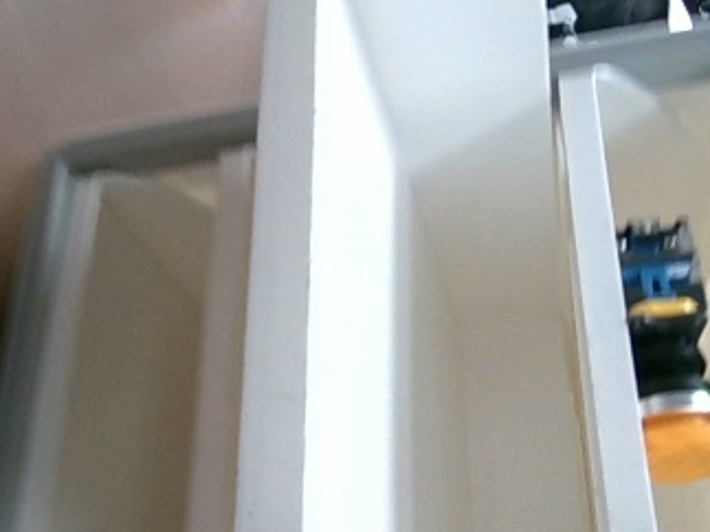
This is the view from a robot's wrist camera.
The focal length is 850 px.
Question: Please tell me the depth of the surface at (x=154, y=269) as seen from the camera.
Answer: approx. 39.3 cm

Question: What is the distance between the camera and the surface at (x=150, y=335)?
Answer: approx. 38.2 cm

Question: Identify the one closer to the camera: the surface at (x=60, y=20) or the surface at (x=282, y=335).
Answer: the surface at (x=282, y=335)

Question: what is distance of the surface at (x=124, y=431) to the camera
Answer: approx. 35.1 cm

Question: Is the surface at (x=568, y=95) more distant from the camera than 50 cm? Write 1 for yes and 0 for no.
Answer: 0

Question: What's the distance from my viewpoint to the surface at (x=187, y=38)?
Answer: approx. 54.0 cm

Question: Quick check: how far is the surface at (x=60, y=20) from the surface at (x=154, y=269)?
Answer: approx. 12.0 cm

